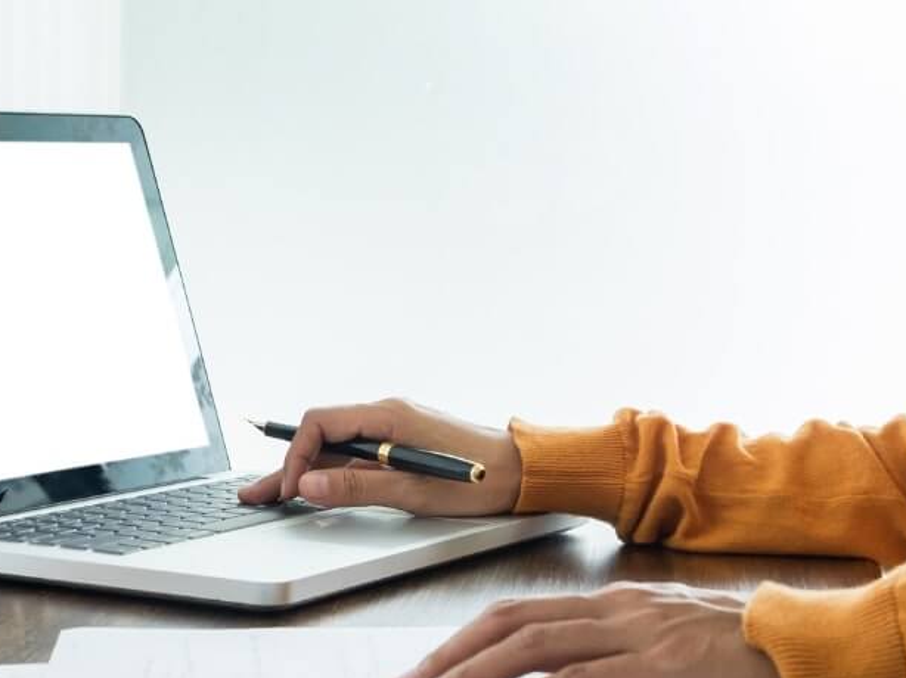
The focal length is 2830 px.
At full length, the black pen at (388, 456) measures close to 0.13 m.
The black pen at (388, 456) is at a depth of 1.50 m.
